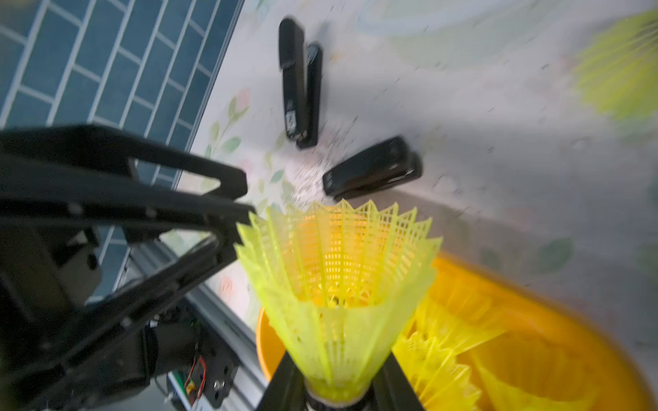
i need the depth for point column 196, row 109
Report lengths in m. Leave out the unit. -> 0.534
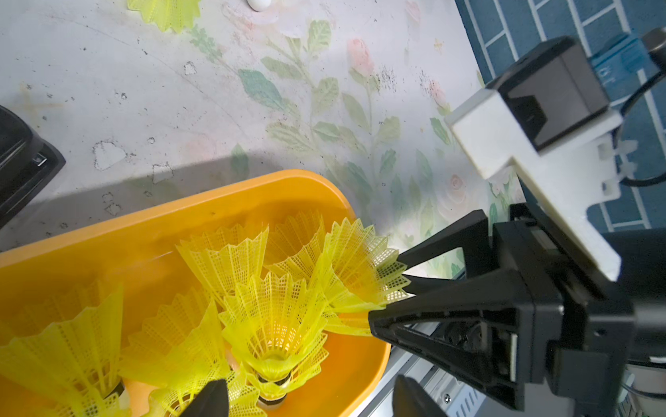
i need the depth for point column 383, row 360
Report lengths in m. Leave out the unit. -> 0.203
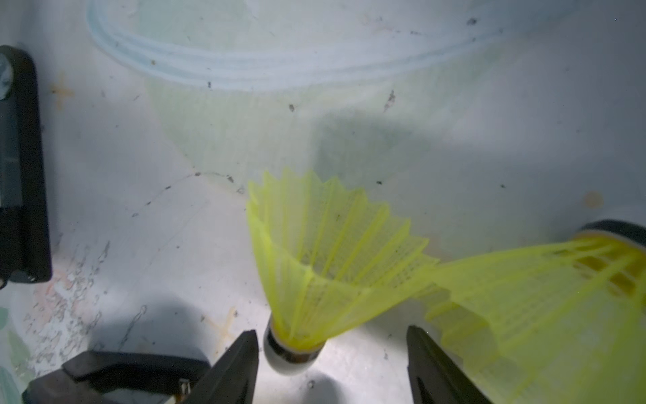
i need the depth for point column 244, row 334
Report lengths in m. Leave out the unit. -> 0.088
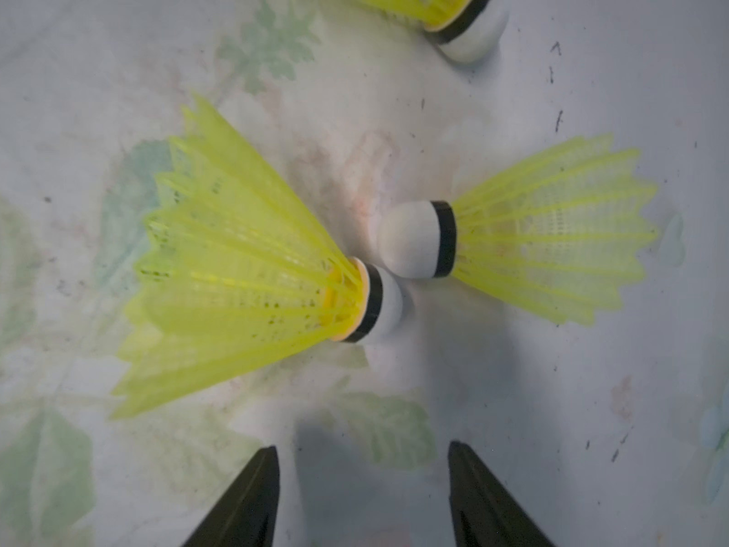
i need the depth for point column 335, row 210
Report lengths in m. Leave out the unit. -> 0.119
